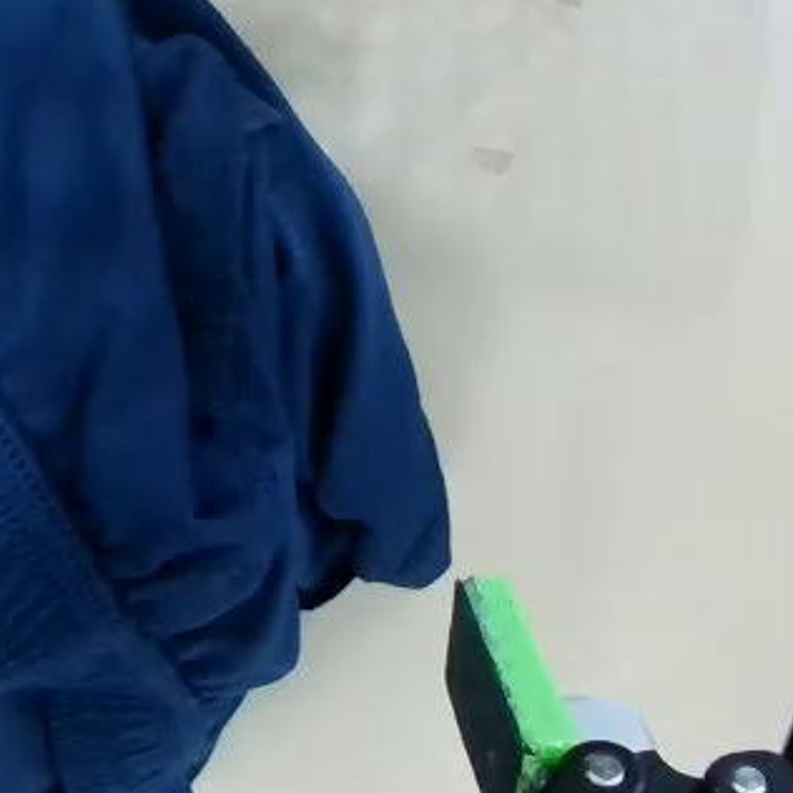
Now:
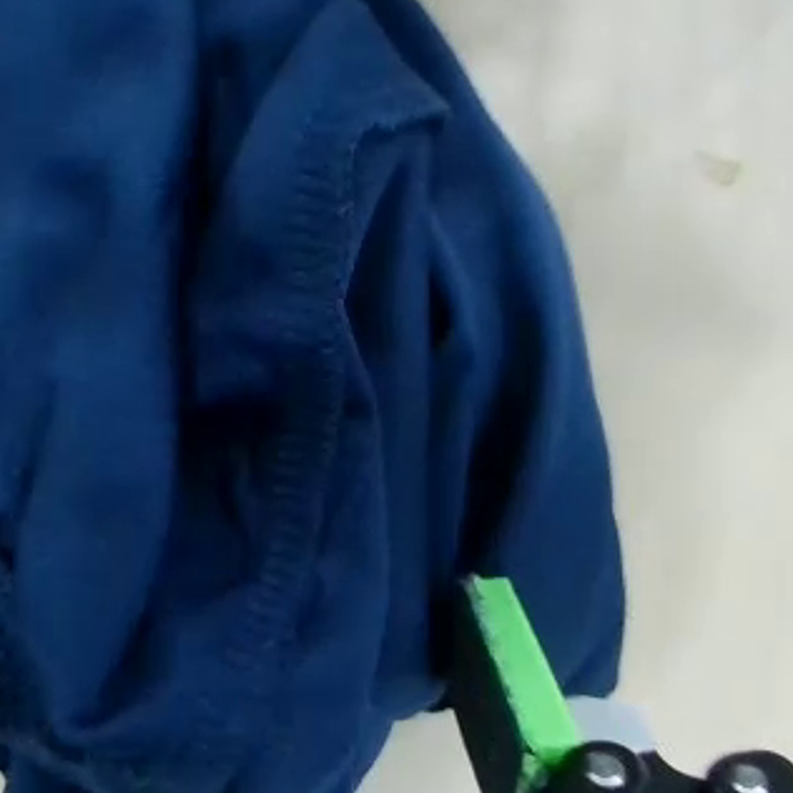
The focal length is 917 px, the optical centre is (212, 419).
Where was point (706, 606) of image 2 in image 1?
[524, 508]
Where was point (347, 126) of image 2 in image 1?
[207, 138]
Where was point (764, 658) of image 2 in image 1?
[583, 550]
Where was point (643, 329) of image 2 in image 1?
[442, 289]
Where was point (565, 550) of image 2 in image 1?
[387, 433]
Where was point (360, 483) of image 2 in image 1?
[232, 369]
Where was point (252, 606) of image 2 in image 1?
[169, 456]
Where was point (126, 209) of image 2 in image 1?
[68, 199]
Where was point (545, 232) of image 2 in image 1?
[348, 207]
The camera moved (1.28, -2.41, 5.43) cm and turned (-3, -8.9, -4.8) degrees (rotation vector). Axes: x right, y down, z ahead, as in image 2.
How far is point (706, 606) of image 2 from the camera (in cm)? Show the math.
Same point in image 1: (524, 508)
Lens distortion: too large to triangulate
Estimated depth ≈ 21.2 cm
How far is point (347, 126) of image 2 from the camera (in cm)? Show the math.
Same point in image 1: (207, 138)
Lens distortion: too large to triangulate
Estimated depth ≈ 10.0 cm
